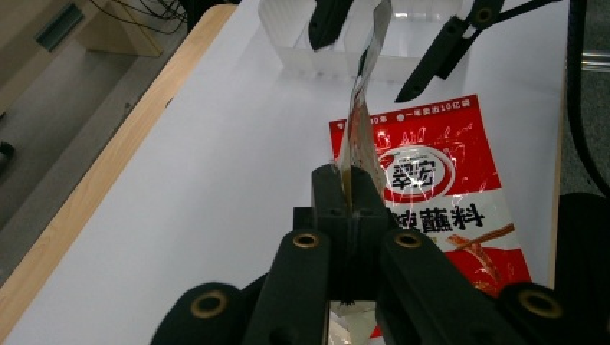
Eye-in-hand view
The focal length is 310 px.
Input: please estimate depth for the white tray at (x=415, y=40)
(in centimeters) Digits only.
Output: 41.8
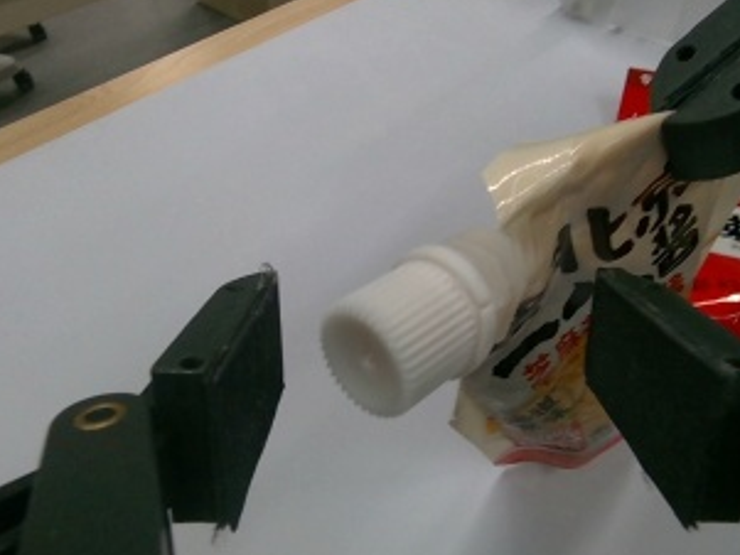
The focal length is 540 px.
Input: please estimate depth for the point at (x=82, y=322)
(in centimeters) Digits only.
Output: 26.9
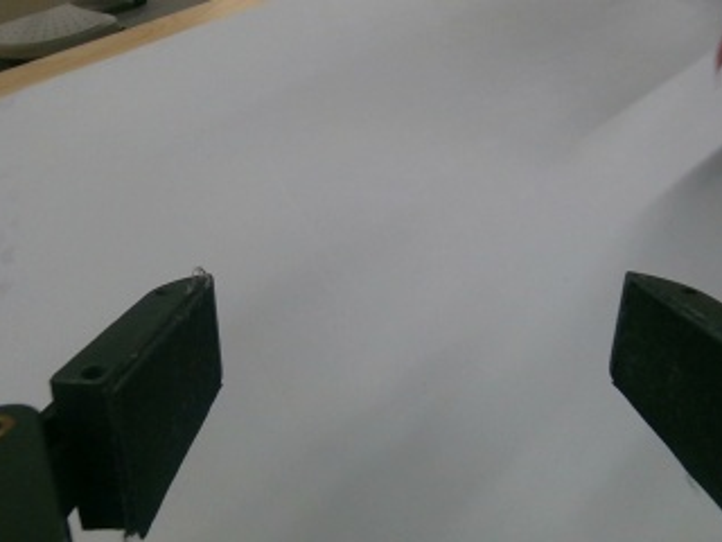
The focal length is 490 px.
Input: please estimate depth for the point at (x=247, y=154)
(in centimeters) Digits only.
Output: 27.1
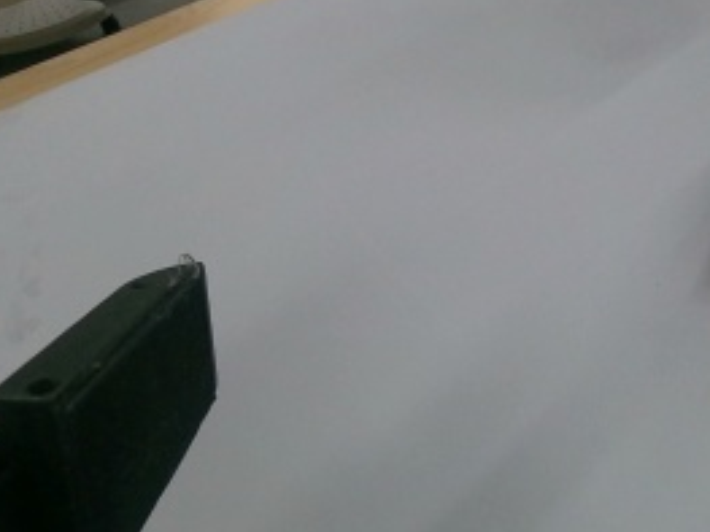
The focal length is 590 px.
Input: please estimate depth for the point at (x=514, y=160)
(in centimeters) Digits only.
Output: 27.0
